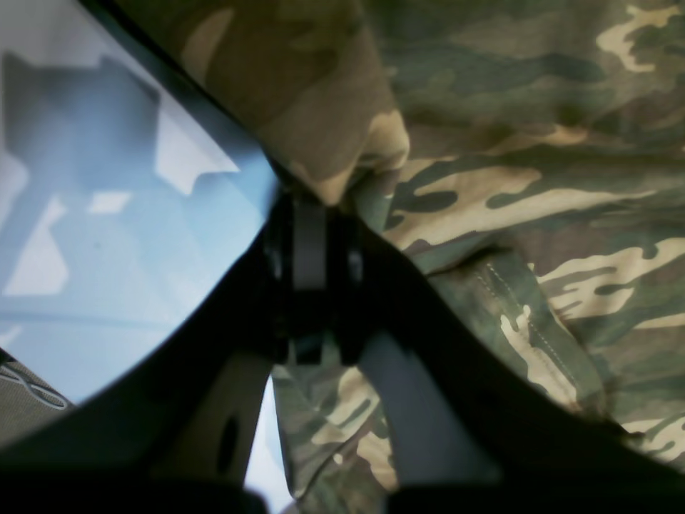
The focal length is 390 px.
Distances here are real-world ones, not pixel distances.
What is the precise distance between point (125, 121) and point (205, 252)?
0.053 m

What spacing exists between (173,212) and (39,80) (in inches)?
2.19

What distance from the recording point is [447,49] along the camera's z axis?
0.115 m

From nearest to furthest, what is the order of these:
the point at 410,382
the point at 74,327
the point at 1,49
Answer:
the point at 410,382 → the point at 1,49 → the point at 74,327

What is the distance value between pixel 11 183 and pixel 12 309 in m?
0.051

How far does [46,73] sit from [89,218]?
0.155 ft

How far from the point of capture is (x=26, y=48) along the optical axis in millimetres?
111

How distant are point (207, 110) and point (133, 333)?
0.095 m

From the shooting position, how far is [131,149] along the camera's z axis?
129 millimetres

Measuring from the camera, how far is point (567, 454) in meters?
0.049

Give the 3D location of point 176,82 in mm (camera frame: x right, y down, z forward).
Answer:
(-53, -56, 123)

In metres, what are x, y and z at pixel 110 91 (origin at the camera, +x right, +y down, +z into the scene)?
(-0.074, -0.053, 0.120)

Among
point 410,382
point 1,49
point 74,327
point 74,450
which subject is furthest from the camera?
point 74,327

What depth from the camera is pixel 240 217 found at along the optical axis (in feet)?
0.480

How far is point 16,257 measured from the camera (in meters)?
0.137

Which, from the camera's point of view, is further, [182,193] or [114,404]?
[182,193]

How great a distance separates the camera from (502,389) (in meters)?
0.059

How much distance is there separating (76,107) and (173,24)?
0.047 metres

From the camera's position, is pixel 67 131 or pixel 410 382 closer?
pixel 410 382

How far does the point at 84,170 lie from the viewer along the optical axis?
12.9 centimetres

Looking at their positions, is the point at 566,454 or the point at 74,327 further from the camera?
the point at 74,327

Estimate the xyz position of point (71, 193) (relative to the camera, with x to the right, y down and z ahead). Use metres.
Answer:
(-0.094, -0.022, 0.131)

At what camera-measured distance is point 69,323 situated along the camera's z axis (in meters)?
0.151
